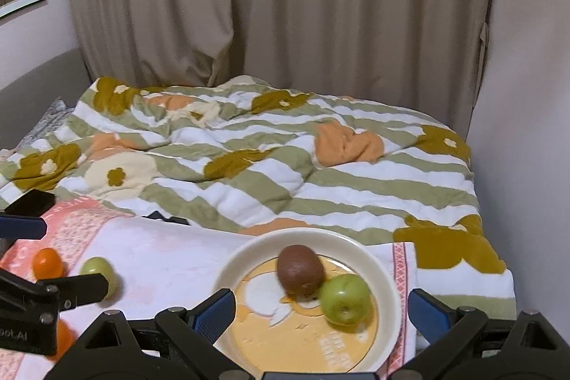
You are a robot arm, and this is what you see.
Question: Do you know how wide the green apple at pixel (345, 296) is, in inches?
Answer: 2.0 inches.

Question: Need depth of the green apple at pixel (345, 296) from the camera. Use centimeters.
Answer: 27.7 centimeters.

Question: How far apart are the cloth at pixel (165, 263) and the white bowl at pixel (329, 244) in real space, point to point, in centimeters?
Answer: 21.8 centimeters.

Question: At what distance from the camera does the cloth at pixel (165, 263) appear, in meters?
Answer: 0.349 meters.

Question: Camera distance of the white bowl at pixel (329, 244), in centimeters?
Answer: 35.7 centimeters.

